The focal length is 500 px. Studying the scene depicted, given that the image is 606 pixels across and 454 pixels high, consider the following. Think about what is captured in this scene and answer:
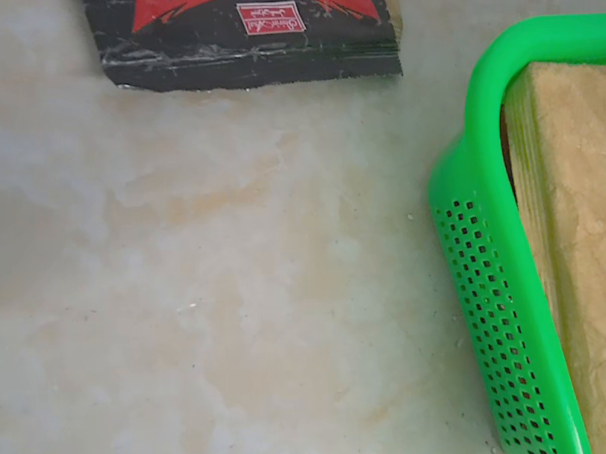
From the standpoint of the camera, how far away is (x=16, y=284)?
220 millimetres

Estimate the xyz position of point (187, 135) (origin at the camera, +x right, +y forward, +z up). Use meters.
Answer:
(-0.050, 0.249, 0.040)

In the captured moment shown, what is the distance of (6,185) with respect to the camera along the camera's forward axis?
223 mm

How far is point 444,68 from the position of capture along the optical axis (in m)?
0.31

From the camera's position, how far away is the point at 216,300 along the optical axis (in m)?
0.24

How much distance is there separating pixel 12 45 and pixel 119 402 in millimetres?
142

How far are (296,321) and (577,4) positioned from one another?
0.34 m

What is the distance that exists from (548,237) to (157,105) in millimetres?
192

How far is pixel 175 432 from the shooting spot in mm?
230

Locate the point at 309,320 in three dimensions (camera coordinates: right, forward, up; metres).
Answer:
(0.006, 0.258, -0.045)

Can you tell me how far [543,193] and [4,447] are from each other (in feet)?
0.79

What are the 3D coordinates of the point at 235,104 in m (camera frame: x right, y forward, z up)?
(-0.030, 0.259, 0.056)

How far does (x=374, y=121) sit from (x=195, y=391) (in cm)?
16.1

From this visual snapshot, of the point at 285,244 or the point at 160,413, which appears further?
the point at 285,244

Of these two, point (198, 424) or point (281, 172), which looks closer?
point (198, 424)

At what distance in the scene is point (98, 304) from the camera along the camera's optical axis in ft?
0.75

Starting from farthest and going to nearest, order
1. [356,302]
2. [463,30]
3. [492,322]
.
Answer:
[463,30], [356,302], [492,322]

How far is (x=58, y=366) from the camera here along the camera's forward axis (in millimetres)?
220

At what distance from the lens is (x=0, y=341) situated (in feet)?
0.71

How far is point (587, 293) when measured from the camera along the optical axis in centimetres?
21.5

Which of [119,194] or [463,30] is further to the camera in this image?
[463,30]

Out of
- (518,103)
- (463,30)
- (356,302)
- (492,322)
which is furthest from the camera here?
(463,30)
